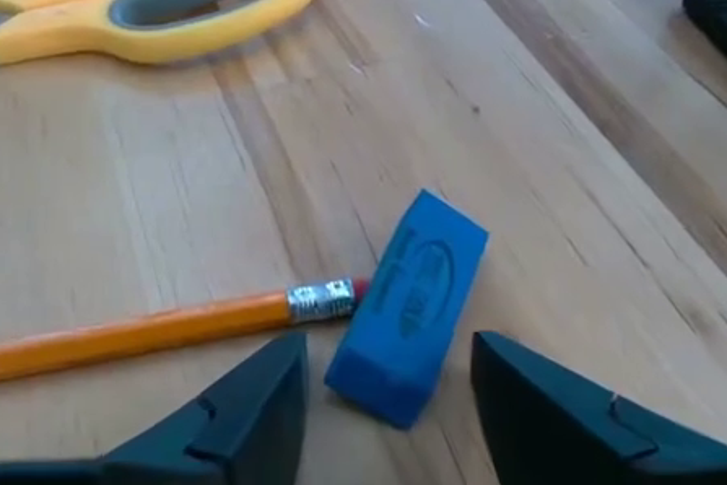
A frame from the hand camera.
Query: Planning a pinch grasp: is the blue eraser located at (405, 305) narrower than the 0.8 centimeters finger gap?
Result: no
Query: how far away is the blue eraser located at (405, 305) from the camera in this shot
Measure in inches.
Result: 4.3 inches
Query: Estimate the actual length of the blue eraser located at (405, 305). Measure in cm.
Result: 4.9 centimeters
